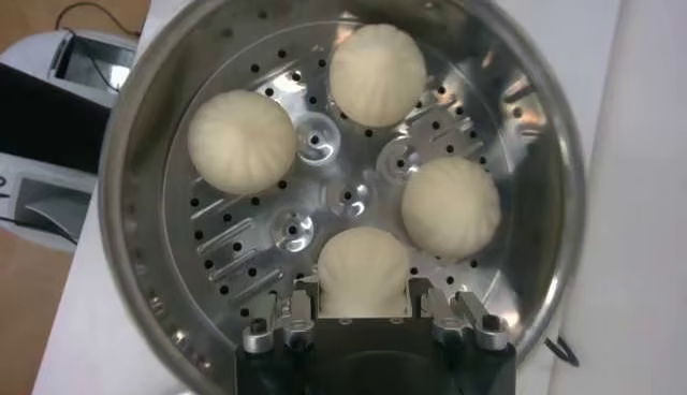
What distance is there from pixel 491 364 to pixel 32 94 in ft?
2.959

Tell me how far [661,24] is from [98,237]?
2.293 ft

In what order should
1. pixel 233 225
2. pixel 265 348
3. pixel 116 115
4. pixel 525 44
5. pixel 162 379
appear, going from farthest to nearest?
pixel 162 379
pixel 233 225
pixel 525 44
pixel 116 115
pixel 265 348

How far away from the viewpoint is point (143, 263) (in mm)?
218

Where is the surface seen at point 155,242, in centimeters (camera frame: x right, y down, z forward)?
(-13.2, 2.8, 24.3)

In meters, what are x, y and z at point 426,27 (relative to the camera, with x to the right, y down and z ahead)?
(0.059, -0.131, 0.266)

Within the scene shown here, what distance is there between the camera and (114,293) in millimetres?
394

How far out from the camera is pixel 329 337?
0.152m

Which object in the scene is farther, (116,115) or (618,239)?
(618,239)

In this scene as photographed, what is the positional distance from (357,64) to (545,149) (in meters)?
0.138

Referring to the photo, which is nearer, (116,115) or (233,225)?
(116,115)

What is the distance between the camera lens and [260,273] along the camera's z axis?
10.69 inches

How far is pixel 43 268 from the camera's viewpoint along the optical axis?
109.6 cm

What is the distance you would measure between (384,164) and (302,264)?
101 mm

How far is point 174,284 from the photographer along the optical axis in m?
0.248

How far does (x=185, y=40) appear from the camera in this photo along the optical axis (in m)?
0.214

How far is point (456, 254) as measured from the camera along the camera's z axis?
0.845 ft

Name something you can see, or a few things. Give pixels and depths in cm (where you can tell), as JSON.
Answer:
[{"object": "steamed baozi", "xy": [364, 272]}, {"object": "perforated tray", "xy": [231, 246], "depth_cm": 26.9}]
